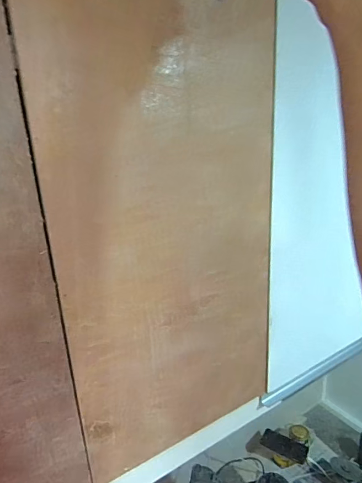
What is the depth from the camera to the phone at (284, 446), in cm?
131.4
